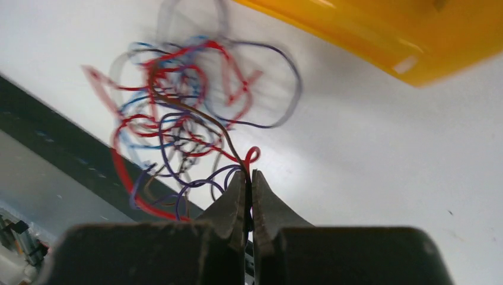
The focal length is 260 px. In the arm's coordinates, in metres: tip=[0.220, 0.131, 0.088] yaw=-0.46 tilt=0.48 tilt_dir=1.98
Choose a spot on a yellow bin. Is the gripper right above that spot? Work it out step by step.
Yellow bin: pixel (422, 38)
Where the gripper would land: (283, 121)
Offset right in the image ≈ 0.069 m
Offset up in the image ≈ 0.075 m
Image right, in the arm's axes = (cos(yaw), sin(yaw)) = (cos(-0.46), sin(-0.46)) = (0.896, -0.444)
Image up, in the arm's axes = (-sin(yaw), cos(yaw)) = (0.444, 0.896)
Move = offset right × image right + offset up × image up = 0.069 × (0.896, -0.444) + 0.075 × (0.444, 0.896) = (0.095, 0.037) m
Target = tip + move = (0.220, 0.131) + (0.095, 0.037) = (0.315, 0.168) m
Length of the move = √(0.095² + 0.037²) = 0.102 m
Lined up (within 0.02 m)? 0.102 ≥ 0.02, so no
